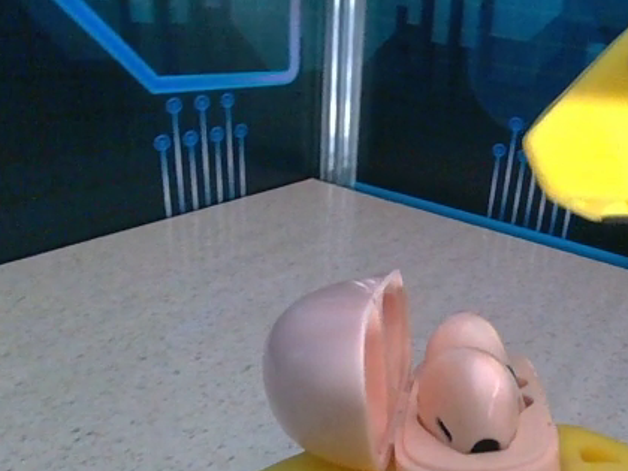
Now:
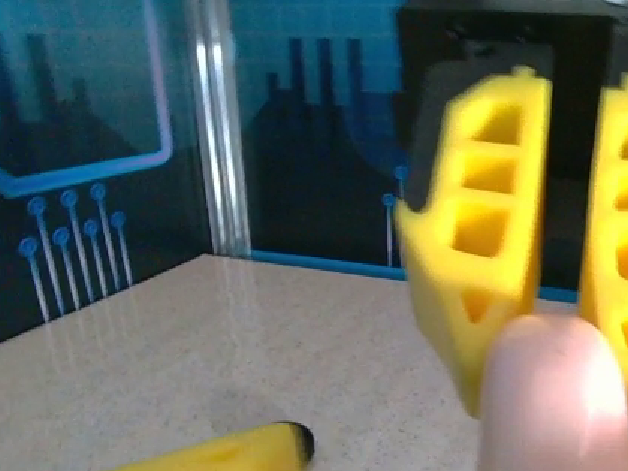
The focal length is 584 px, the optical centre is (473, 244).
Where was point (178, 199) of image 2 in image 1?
[296, 120]
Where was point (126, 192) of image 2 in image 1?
[251, 105]
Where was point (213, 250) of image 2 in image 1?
[320, 175]
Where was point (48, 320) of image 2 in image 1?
[170, 215]
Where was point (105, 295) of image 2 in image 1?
[220, 201]
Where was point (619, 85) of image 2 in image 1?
moved
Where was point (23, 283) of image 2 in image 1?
[153, 176]
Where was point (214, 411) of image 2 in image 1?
hidden
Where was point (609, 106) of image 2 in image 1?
moved
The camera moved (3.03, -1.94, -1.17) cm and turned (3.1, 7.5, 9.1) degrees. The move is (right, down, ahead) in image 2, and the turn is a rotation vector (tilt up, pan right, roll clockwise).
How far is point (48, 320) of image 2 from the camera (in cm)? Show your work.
In image 1: (170, 215)
Lens distortion: too large to triangulate
Depth by eye ≈ 62.6 cm
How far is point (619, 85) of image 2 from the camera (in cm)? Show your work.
In image 1: it moved, so can't triangulate
Depth by eye ≈ 11.9 cm
